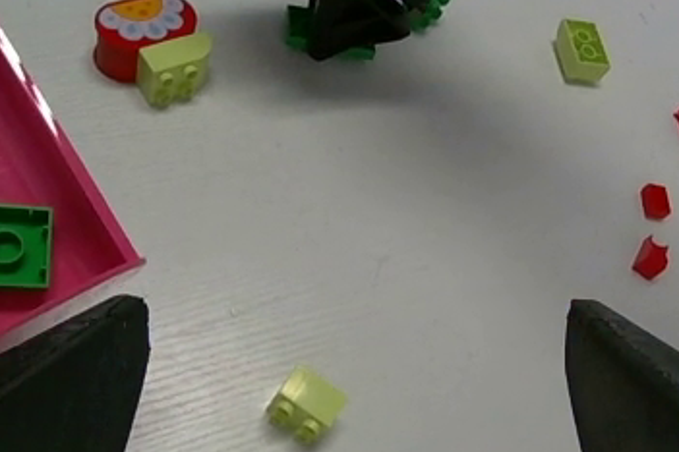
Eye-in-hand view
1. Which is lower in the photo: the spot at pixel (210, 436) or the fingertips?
the spot at pixel (210, 436)
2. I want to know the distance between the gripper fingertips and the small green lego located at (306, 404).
around 24.4 cm
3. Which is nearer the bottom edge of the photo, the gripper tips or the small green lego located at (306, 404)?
the small green lego located at (306, 404)
